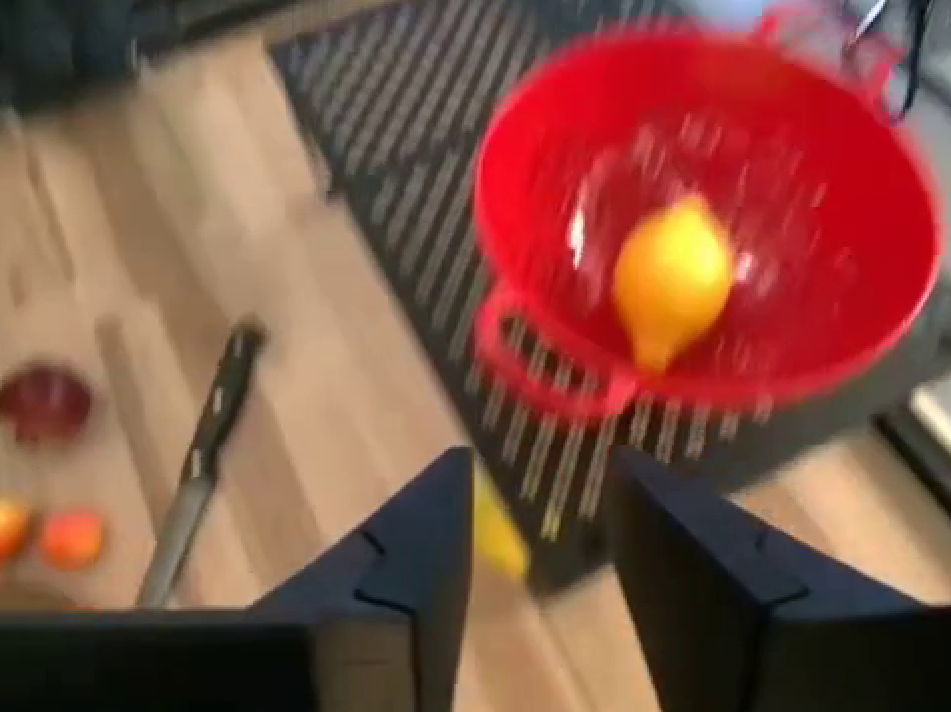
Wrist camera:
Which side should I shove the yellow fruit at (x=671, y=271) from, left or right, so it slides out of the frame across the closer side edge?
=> Left
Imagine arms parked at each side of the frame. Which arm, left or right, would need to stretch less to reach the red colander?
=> Right
